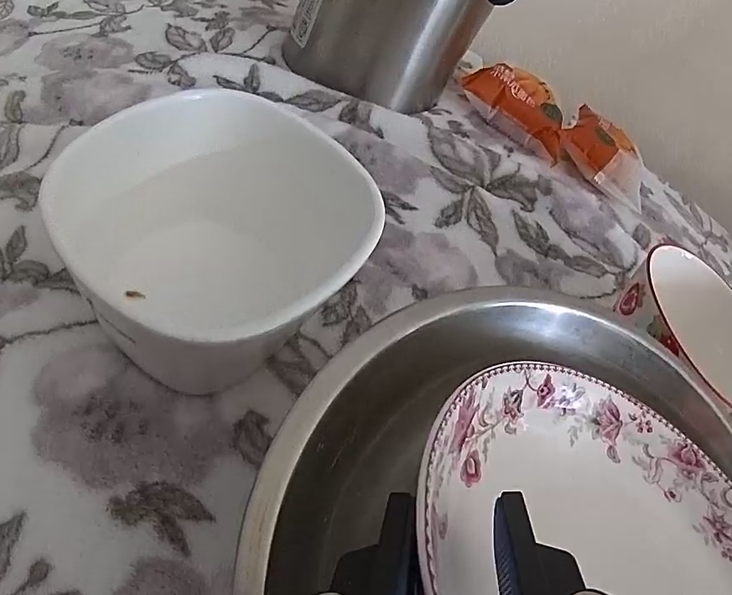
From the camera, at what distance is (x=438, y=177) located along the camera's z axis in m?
0.30

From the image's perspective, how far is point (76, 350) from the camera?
0.17 meters

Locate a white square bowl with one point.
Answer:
[214, 236]

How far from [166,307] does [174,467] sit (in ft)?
0.21

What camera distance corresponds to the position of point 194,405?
179 millimetres

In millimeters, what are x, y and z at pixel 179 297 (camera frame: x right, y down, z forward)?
(-77, -2, 203)

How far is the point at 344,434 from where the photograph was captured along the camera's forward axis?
0.437ft

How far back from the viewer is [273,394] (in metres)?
0.19

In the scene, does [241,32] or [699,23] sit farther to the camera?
[699,23]

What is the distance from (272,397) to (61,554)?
3.87 inches

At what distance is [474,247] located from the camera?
0.932ft

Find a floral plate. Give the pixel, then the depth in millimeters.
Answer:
(587, 471), 164 millimeters

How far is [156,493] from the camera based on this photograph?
15.5 cm

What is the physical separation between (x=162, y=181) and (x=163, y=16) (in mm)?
230

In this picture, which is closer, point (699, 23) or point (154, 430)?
point (154, 430)

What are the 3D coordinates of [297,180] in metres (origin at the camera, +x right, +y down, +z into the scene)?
(-0.029, -0.047, 0.205)

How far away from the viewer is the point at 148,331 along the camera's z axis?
0.414 ft

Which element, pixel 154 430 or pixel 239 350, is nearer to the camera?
pixel 239 350

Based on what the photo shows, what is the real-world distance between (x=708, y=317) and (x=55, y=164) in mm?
343
